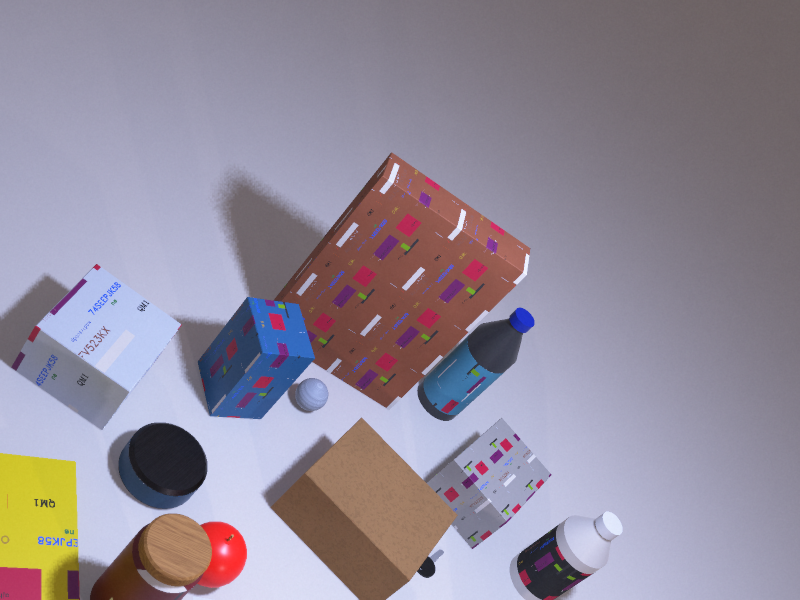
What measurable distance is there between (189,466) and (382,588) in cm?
24.0

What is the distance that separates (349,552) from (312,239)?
0.512 metres

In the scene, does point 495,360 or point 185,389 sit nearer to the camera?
point 185,389

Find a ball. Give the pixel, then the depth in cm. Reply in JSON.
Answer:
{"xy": [311, 394], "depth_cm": 118.1}

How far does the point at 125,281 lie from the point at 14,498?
330 millimetres

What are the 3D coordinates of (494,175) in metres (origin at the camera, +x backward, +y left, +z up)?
(-1.851, -0.175, 0.230)

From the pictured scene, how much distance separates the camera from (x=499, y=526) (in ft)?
3.899

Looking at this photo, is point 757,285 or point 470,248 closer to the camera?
point 470,248

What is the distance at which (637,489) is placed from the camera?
149.5 centimetres

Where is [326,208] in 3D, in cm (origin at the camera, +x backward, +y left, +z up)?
(-148.7, 10.9, 13.6)

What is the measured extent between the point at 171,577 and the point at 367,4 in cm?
142.7

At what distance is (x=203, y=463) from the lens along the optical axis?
102.9 centimetres

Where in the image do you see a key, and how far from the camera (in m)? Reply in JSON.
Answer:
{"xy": [429, 565], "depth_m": 1.162}

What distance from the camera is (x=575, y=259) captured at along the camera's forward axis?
5.998ft

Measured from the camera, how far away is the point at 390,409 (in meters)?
1.294

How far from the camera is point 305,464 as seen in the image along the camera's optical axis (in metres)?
1.154

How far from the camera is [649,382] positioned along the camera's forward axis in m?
1.707

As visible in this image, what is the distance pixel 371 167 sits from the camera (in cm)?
162.8

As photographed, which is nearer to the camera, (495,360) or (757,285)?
(495,360)
